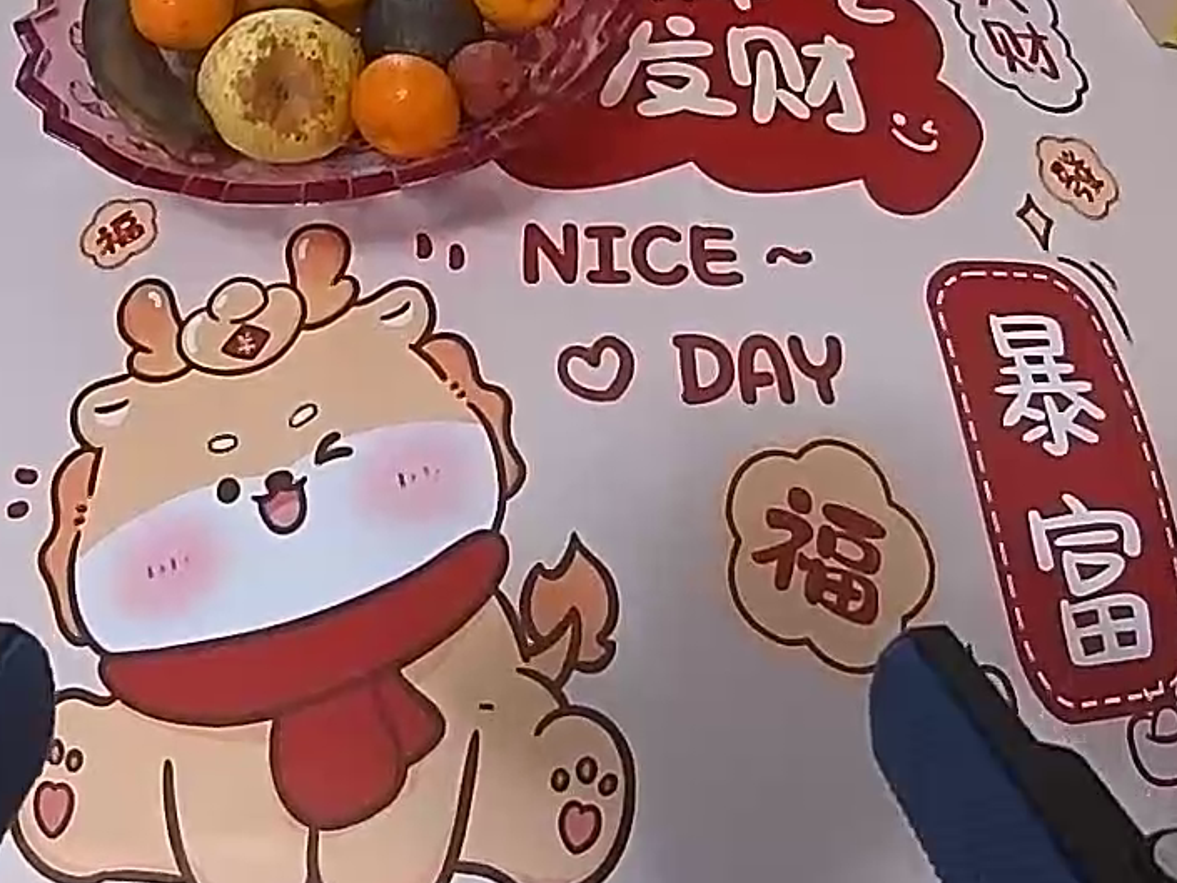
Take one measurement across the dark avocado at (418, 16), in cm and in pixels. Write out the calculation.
Real size ≈ 5.1 cm
Opposite edges: (366, 10), (482, 25)
Size in pixels = √((482 - 366)² + (25 - 10)²) = 117 px
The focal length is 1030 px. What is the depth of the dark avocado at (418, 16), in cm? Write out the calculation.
Depth = focal length · real size / size in pixels = 1030 · 5.1 / 117 = 44.9 cm
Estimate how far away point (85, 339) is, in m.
0.404
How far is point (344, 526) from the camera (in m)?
0.358
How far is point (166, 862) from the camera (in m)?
0.292
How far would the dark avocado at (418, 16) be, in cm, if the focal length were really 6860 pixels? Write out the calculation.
Depth = focal length · real size / size in pixels = 6860 · 5.1 / 117 = 299.0 cm
